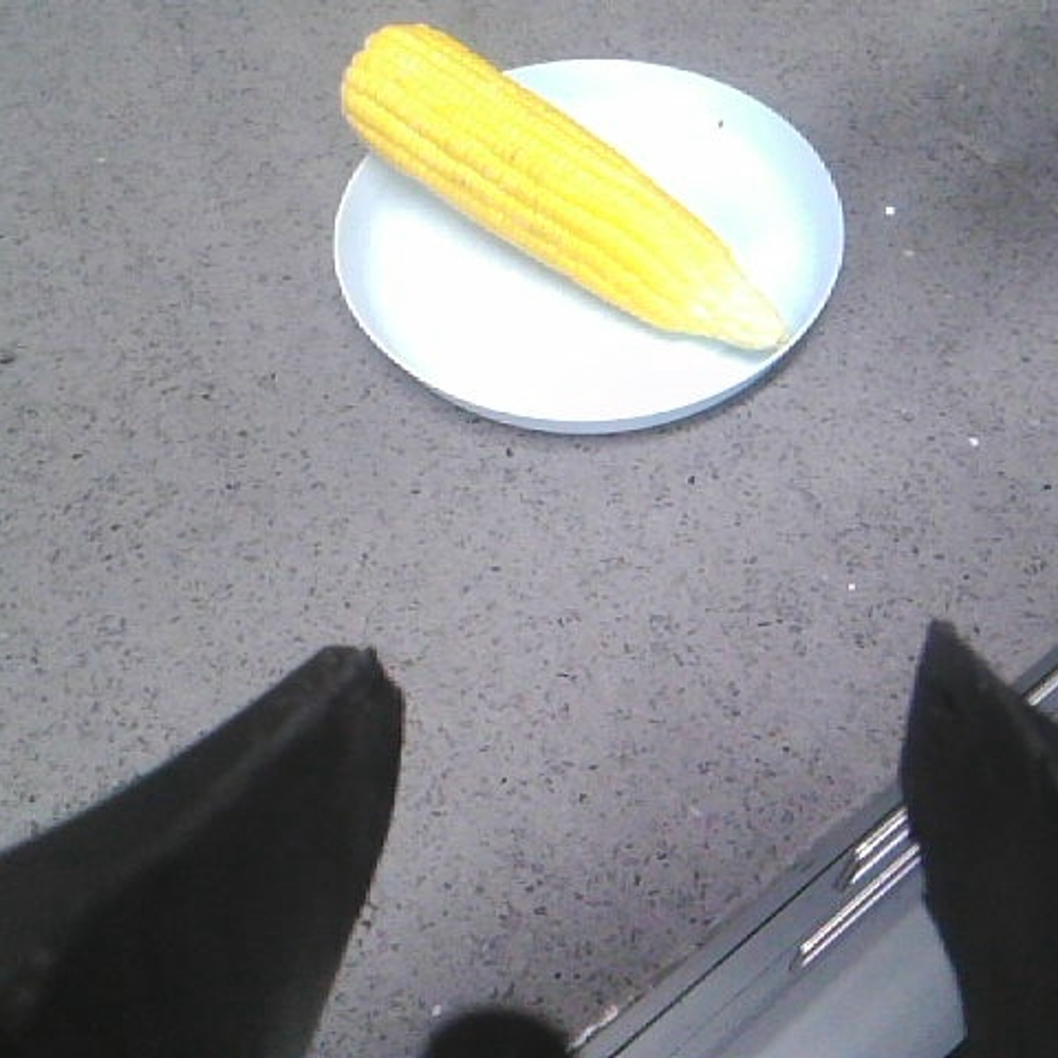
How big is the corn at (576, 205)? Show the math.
True size ~ 17.8 cm
Edges: (355, 56), (781, 343)
Size in pixels = sqrt((781 - 355)**2 + (343 - 56)**2) = 514 px
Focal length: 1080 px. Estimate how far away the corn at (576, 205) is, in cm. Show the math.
Depth = focal length * true size / size in pixels = 1080 * 17.8 / 514 = 37.4 cm
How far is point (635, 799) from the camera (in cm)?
29.6
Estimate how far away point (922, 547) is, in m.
0.340
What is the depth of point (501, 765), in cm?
30.1
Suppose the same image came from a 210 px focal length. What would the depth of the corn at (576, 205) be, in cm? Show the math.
Depth = focal length * true size / size in pixels = 210 * 17.8 / 514 = 7.3 cm
